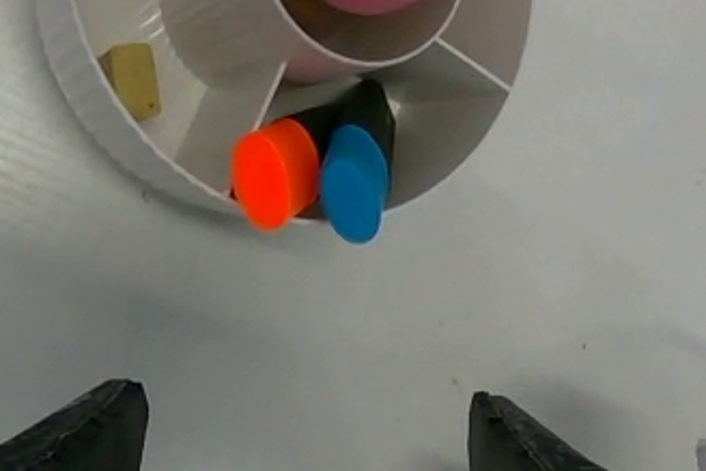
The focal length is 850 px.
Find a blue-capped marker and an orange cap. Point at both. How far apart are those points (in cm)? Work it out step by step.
Blue-capped marker: pixel (358, 173), depth ~ 23.1 cm
Orange cap: pixel (276, 173), depth ~ 22.2 cm
Difference in the image plane ~ 2.2 cm
Depth difference = 23.1 - 22.2 = 0.9 cm
Distance = sqrt(difference in the image plane**2 + depth difference**2) = sqrt(2.2**2 + 0.9**2) = 2.4 cm
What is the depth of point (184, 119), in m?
0.296
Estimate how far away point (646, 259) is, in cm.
43.8
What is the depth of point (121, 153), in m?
0.267
